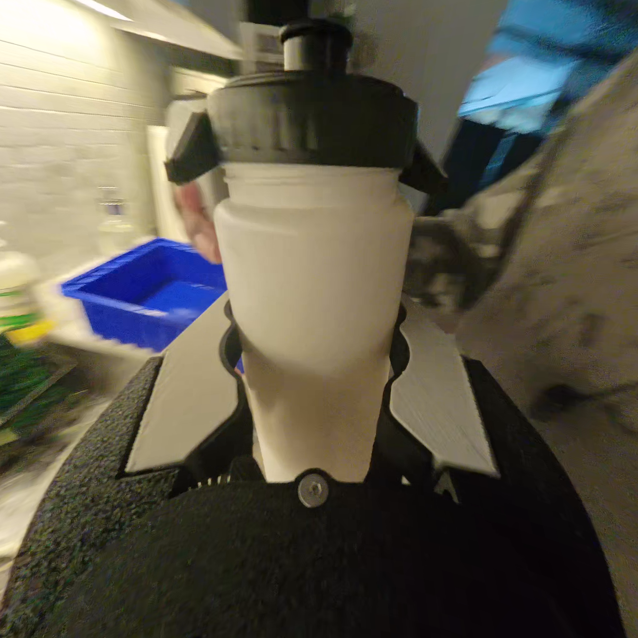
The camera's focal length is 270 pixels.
Question: Measure the straight-line distance from the point at (60,183) to the point at (527,134). Measure in cm. A rough figure will do. Tell me briefly.
Answer: Best guess: 479 cm.

Question: Estimate the camera's range to the point at (60,183). Measure in cm. A rough figure will do. Answer in a sentence.
Answer: I'd say 55 cm.

Question: hey which is further back, the point at (471,328) or the point at (404,291)
Tell me briefly.
Answer: The point at (404,291), by depth.

